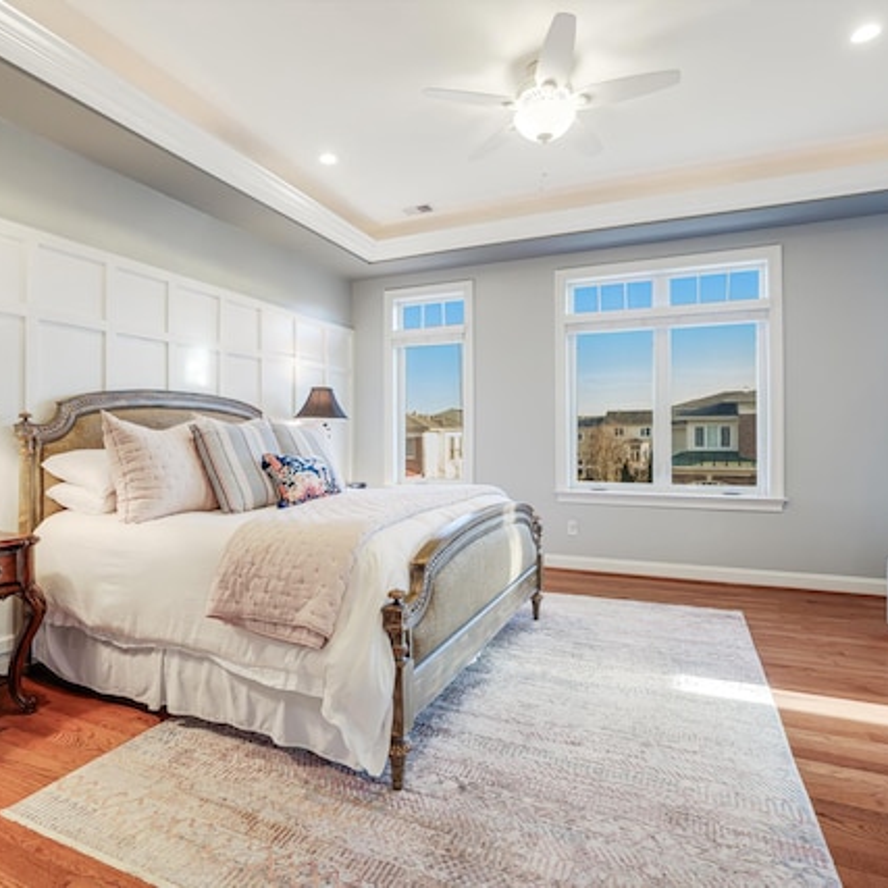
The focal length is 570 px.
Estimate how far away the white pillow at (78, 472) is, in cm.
290.6
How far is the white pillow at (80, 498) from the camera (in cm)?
286.9
